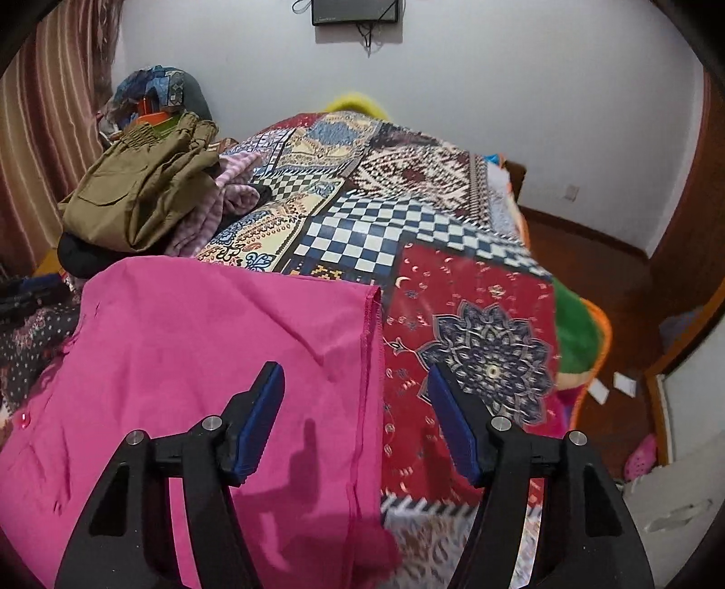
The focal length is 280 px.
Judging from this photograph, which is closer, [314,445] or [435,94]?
[314,445]

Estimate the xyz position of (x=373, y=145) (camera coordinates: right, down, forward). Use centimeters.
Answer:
(3.9, -31.6, 50.9)

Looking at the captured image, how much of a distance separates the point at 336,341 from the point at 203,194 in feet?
0.78

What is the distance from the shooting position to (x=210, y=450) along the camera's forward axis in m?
0.06

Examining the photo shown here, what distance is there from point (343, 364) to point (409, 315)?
7.8cm

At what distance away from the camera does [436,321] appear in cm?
23.3

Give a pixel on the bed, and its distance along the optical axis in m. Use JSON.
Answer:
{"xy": [476, 317], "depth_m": 0.234}

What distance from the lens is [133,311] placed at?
0.19 metres

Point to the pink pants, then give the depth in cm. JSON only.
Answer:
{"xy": [203, 353], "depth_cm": 18.2}

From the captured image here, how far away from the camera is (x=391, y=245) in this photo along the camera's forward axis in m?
0.28

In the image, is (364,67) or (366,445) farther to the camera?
(364,67)

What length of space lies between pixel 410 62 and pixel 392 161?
41.62 inches

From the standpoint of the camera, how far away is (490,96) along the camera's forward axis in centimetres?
97.4

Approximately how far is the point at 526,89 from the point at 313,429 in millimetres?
1570

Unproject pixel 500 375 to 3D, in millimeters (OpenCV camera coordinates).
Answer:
(119, 61, 201)

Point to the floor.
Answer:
(635, 317)

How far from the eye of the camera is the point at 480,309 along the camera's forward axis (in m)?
0.24

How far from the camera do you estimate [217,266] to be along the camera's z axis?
8.55 inches

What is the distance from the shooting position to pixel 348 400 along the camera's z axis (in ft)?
0.58

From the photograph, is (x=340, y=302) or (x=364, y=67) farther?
(x=364, y=67)
